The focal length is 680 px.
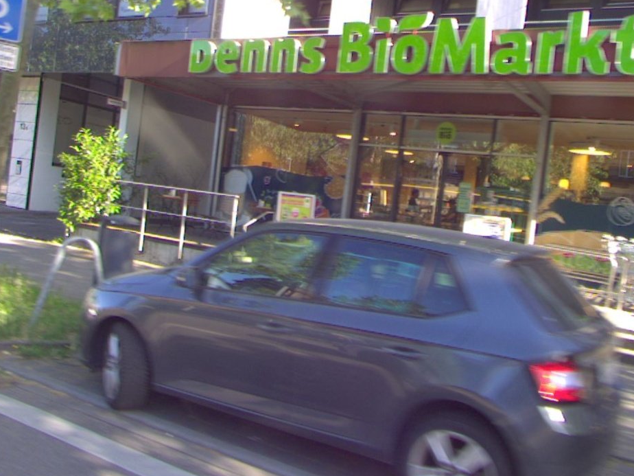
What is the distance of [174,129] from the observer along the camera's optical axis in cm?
2732

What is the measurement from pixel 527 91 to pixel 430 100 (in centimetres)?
377

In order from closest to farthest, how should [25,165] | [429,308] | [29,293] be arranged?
[429,308] < [29,293] < [25,165]

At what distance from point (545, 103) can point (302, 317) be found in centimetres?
874

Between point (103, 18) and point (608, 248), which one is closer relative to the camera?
point (103, 18)

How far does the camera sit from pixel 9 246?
42.8 ft

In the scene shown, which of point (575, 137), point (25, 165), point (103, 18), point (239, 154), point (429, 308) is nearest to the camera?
point (429, 308)

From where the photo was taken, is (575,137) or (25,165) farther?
(25,165)

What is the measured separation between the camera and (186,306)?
4462 millimetres

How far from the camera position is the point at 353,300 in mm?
3823

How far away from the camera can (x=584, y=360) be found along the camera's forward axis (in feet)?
11.1

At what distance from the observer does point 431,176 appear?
1008 inches

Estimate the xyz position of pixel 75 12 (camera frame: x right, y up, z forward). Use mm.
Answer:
(-2010, 1804, 5553)

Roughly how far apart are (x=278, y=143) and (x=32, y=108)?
8899 mm

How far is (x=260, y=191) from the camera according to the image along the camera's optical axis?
16.2 metres

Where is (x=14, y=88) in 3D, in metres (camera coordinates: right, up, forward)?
(-3.37, 1.60, 7.46)

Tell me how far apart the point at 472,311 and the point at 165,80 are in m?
11.4

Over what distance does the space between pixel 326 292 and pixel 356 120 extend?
11.1 metres

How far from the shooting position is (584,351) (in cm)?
341

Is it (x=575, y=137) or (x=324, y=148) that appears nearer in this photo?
(x=575, y=137)

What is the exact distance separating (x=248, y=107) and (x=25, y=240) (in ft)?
19.4

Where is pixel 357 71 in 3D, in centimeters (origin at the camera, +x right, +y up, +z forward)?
(65, 260, 1087)

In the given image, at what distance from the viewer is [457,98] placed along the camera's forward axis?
45.2 feet
